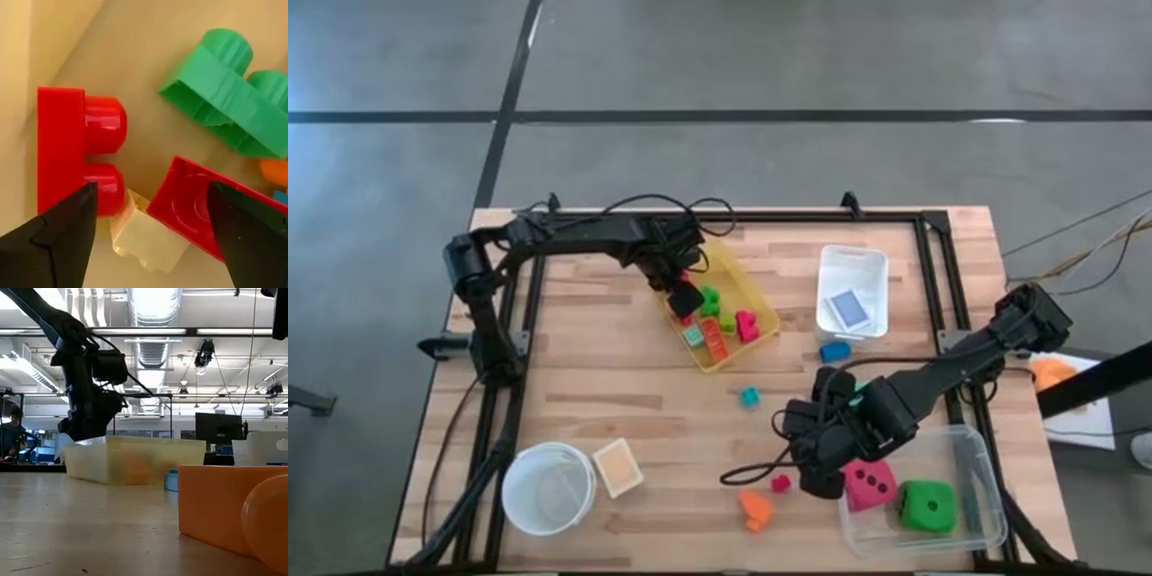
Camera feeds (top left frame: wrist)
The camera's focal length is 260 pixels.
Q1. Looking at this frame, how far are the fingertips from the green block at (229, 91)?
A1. 2.2 inches, roughly.

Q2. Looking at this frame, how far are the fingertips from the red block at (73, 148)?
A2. 1.5 inches, roughly.

